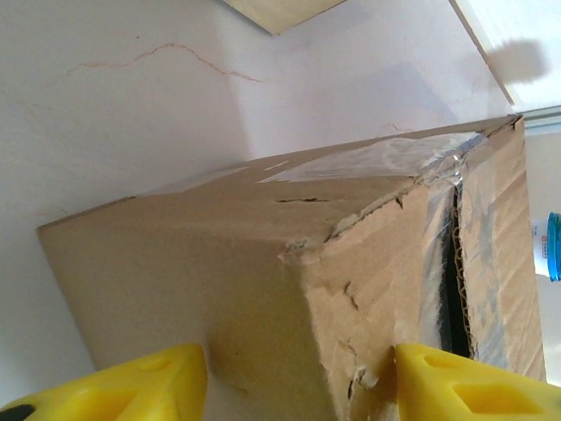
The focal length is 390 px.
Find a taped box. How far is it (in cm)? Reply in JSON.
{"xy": [301, 263], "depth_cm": 6.7}
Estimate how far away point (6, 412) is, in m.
0.062
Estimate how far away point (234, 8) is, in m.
0.256
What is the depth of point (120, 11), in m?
0.201
